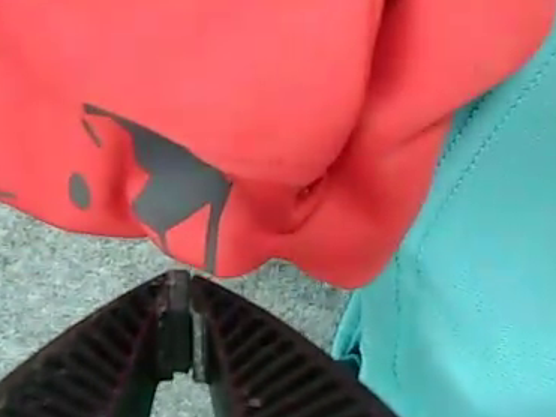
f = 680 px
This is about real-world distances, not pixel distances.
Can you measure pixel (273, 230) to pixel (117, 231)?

A string stretched from pixel (273, 230) to pixel (117, 231) would measure 0.043 metres.

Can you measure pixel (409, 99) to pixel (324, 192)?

A string stretched from pixel (409, 99) to pixel (324, 192) would measure 0.023 metres.

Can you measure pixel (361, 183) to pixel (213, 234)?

A string stretched from pixel (361, 183) to pixel (213, 234) would measure 0.032 metres.

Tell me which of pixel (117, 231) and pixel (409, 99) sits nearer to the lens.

In the comparison between pixel (117, 231) and pixel (409, 99), the closer to the camera is pixel (409, 99).

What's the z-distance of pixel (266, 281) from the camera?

Pixel (266, 281) lies at roughly 0.188 metres from the camera.

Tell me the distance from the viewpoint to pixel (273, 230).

Pixel (273, 230) lies at roughly 0.134 metres from the camera.

